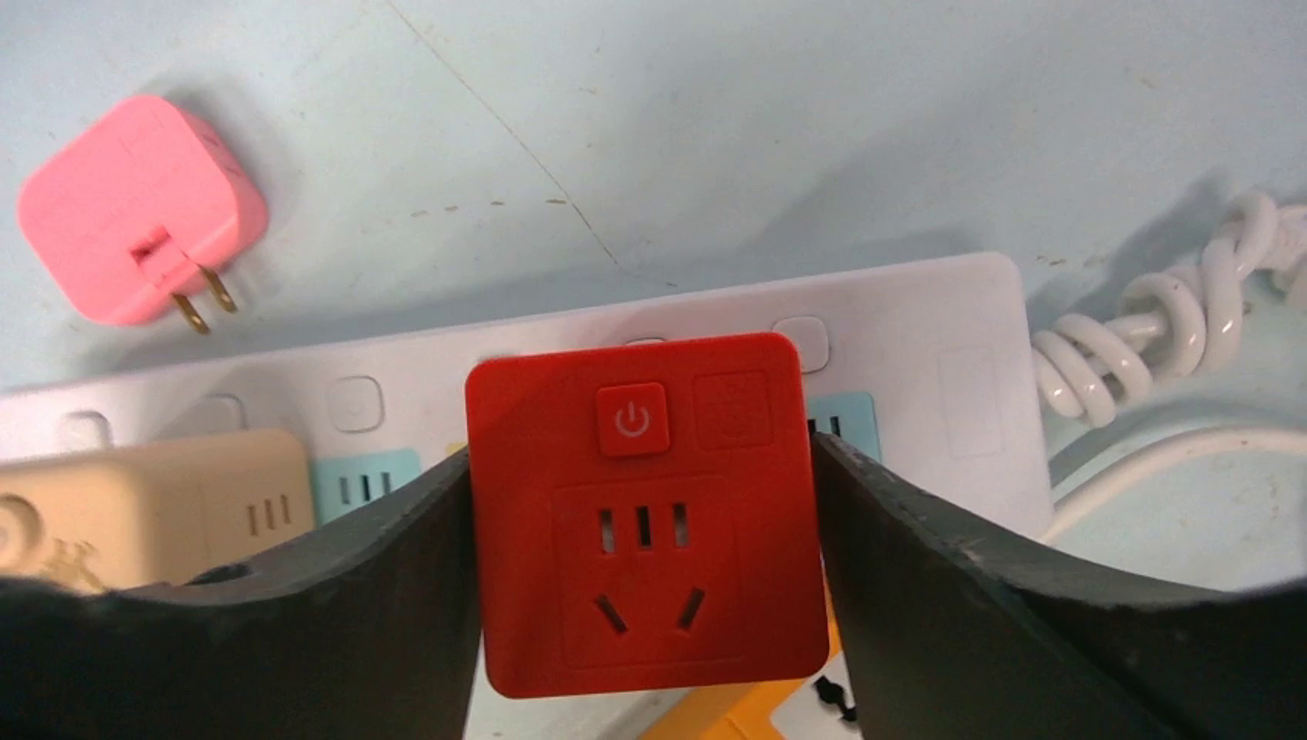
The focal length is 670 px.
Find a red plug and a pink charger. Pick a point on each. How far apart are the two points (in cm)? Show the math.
Red plug: at (646, 504), depth ≈ 11.3 cm
Pink charger: at (142, 208), depth ≈ 20.7 cm
Difference in the image plane ≈ 17.8 cm
Depth difference = 20.7 - 11.3 = 9.4 cm
Distance = √(difference in the image plane² + depth difference²) = √(17.8² + 9.4²) = 20.1 cm
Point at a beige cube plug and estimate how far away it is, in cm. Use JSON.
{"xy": [124, 517], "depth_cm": 12.9}
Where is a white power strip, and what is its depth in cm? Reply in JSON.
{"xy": [910, 338], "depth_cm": 17.6}
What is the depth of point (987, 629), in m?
0.07
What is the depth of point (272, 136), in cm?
22.2
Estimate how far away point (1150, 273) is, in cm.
20.1
